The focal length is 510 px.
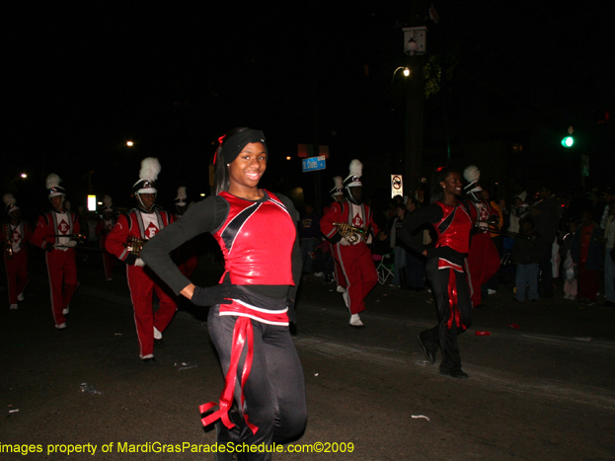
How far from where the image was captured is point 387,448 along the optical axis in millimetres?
3648

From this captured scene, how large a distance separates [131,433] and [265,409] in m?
1.93

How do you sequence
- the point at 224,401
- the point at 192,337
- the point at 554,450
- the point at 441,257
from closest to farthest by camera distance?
1. the point at 224,401
2. the point at 554,450
3. the point at 441,257
4. the point at 192,337

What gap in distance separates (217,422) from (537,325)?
20.3ft

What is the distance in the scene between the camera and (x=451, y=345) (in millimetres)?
5050

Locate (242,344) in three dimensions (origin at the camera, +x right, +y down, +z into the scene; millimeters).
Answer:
(-339, 592, 2662)

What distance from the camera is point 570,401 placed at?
4521 millimetres

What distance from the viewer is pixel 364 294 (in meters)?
7.48

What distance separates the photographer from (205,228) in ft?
9.24

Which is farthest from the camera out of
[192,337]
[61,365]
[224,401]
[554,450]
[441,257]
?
[192,337]

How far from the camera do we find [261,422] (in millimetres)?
2611

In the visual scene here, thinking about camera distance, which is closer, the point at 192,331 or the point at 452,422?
the point at 452,422

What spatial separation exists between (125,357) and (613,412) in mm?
5200

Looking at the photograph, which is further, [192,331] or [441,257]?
[192,331]

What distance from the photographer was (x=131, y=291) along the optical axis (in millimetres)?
5941

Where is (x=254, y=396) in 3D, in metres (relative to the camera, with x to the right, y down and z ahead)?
(-0.27, 0.85, 2.63)

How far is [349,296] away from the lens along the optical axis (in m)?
7.39

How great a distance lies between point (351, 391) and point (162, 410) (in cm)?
174

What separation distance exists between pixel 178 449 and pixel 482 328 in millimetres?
5015

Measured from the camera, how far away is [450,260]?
503 centimetres

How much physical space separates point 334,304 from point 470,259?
8.67ft

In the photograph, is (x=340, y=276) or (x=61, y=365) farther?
(x=340, y=276)

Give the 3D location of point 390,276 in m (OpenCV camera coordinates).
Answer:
(2.15, 1.20, 13.17)
